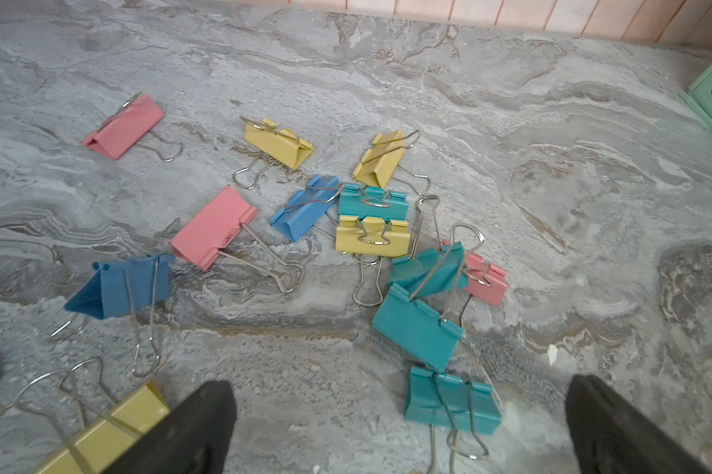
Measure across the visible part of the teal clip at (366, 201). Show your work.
Actual span ≈ 4.9 cm
Endpoints: (339, 198), (408, 208)
Span in the image = sqrt((408 - 339)^2 + (208 - 198)^2) = 70 px
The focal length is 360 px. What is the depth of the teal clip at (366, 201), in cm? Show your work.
Distance = focal length * actual span / span in the image = 360 * 4.9 / 70 = 25.2 cm
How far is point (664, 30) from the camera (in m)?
0.539
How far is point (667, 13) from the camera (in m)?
0.519
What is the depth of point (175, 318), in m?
0.208
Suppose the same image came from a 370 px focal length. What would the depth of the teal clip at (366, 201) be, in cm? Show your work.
Distance = focal length * actual span / span in the image = 370 * 4.9 / 70 = 25.9 cm
